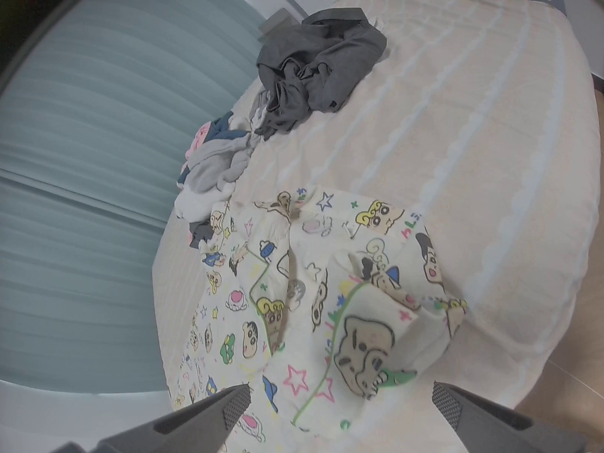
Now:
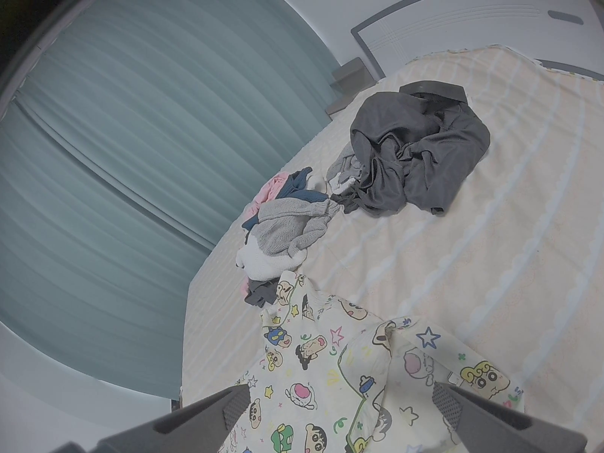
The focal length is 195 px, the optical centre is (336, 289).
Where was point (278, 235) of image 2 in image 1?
[206, 175]
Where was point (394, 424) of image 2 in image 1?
[307, 291]
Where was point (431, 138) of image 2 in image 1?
[326, 52]
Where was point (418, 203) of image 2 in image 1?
[321, 108]
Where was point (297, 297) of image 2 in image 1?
[227, 220]
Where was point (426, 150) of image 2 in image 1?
[322, 62]
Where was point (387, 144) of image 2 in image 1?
[288, 68]
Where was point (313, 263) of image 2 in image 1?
[239, 190]
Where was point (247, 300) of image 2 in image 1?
[192, 244]
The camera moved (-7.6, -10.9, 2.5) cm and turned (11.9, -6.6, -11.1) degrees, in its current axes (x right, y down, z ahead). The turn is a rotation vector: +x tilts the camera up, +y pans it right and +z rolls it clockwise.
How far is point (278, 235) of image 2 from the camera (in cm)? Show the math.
In image 1: (206, 175)
Lens distortion: too large to triangulate
Estimated depth ≈ 41.6 cm
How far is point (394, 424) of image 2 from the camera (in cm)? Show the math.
In image 1: (307, 291)
Lens distortion: too large to triangulate
Estimated depth ≈ 18.6 cm
